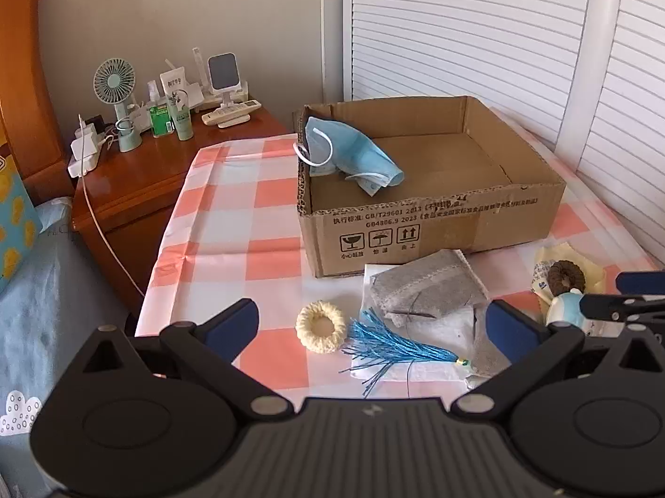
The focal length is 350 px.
Prompt: Before I go further, how long is the grey pouch at (437, 284)? Reply in plain English.
Response: In the real world, the longest dimension of the grey pouch at (437, 284) is about 9.2 cm.

Prompt: The cardboard box — depth? Reply in plain English.
Response: The cardboard box appears at a camera distance of 29.5 cm.

Prompt: What's the z-distance of the blue tassel from the camera? Reply in plain English.
Response: The blue tassel has a depth from the camera of 26.6 cm.

